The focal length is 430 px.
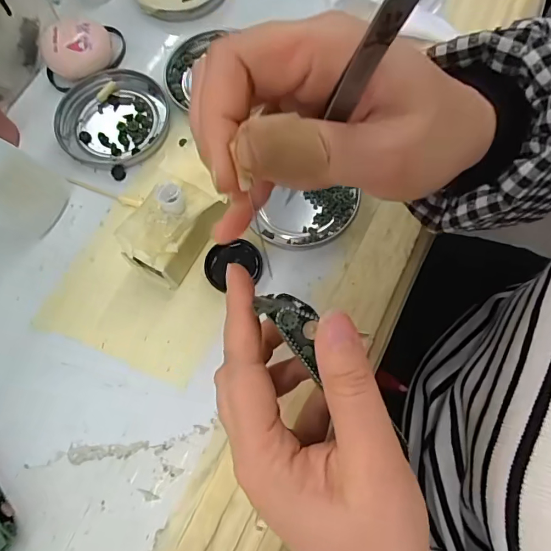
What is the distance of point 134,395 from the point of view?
25.4 cm

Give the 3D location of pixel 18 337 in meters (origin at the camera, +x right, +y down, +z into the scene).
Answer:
(-0.159, 0.039, 0.268)

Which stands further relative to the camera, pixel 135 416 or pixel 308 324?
pixel 135 416

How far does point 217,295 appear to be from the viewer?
268 mm

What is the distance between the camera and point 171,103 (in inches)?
12.55

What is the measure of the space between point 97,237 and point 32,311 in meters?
0.062

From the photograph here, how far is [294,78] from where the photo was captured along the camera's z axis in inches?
5.79

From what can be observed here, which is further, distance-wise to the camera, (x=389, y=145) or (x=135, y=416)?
(x=135, y=416)

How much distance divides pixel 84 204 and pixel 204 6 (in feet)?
0.606

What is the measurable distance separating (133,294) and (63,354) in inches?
2.16

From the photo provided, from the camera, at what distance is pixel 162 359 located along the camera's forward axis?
0.260m

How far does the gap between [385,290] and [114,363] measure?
0.565 ft

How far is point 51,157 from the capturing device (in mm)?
306

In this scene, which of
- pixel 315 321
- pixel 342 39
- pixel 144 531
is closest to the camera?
pixel 342 39

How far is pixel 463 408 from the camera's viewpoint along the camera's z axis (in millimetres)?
264

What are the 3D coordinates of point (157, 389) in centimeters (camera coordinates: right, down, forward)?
(-7.0, 6.8, 25.5)

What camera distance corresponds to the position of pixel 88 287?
27.9 centimetres

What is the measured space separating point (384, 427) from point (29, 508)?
208 mm

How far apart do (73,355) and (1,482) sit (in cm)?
7.8

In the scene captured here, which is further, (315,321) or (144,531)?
(144,531)

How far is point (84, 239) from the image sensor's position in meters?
0.291

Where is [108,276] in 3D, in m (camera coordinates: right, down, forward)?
(-0.108, 0.001, 0.280)

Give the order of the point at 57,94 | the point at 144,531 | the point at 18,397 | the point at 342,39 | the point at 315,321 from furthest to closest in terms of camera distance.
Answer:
1. the point at 57,94
2. the point at 18,397
3. the point at 144,531
4. the point at 315,321
5. the point at 342,39
